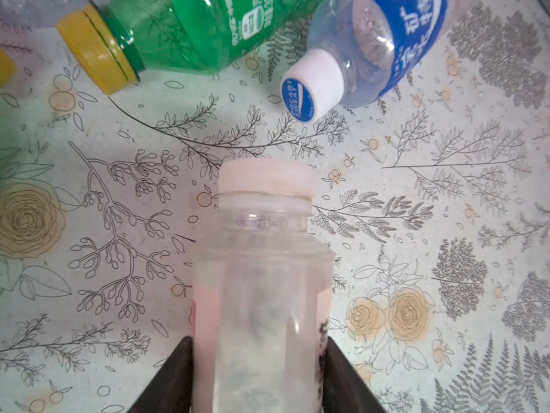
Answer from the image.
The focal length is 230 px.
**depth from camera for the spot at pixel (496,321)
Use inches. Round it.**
approximately 8 inches

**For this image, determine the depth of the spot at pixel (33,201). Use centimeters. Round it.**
approximately 12 centimeters

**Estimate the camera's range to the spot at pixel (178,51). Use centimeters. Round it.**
approximately 11 centimeters

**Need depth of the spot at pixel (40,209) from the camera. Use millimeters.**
approximately 118 millimeters

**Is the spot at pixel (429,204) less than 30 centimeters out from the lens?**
yes

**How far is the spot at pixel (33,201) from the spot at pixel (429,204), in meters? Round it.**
approximately 0.27 meters

